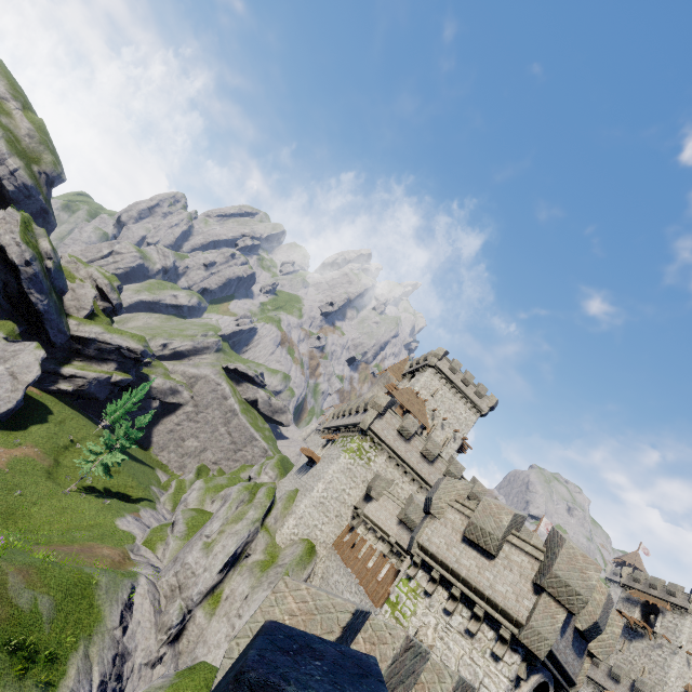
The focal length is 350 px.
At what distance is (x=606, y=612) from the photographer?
12.8 metres

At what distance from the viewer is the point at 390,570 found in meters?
19.7

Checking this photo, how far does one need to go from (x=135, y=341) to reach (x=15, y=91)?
4927 centimetres

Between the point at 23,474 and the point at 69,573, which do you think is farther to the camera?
the point at 23,474

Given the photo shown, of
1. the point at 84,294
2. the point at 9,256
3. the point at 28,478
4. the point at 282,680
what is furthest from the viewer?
the point at 84,294

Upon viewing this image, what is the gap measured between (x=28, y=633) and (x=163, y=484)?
140 feet

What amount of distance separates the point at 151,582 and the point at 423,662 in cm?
2333

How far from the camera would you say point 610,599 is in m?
12.9

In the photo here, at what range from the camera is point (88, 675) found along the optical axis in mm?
15859

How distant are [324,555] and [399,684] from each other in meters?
24.0

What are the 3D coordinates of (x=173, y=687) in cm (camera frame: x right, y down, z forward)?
(-762, 1507, 1529)

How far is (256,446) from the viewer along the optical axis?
62.3 meters

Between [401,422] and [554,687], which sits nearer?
[554,687]

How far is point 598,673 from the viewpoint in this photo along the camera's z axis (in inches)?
1882

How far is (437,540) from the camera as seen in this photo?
14914 mm

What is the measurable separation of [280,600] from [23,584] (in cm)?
1841

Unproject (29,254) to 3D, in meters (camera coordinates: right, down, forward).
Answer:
(-36.99, -10.69, 40.47)

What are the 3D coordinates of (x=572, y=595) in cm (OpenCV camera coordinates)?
(753, 828, 1150)

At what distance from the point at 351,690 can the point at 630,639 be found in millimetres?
78046

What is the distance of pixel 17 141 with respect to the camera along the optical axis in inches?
2197

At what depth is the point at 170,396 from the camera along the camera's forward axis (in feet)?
211

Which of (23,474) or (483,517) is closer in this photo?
(483,517)

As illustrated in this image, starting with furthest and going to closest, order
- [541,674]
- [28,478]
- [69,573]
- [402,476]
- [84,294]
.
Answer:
[84,294] → [28,478] → [402,476] → [69,573] → [541,674]
